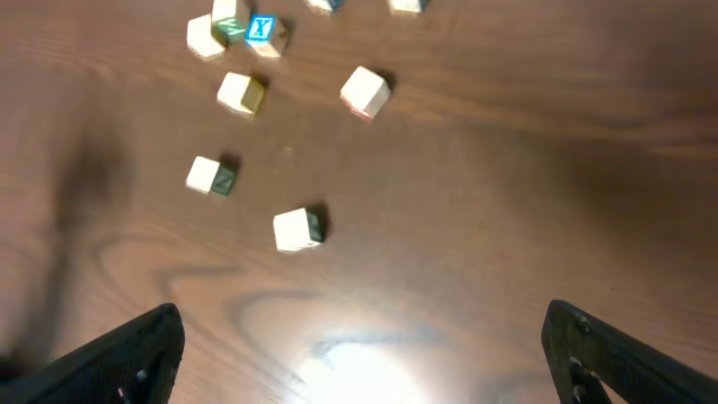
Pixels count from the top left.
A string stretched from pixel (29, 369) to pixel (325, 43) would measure 50 cm.
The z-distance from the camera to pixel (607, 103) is 29 cm.
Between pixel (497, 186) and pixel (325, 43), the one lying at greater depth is pixel (325, 43).
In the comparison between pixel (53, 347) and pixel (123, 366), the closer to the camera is pixel (123, 366).
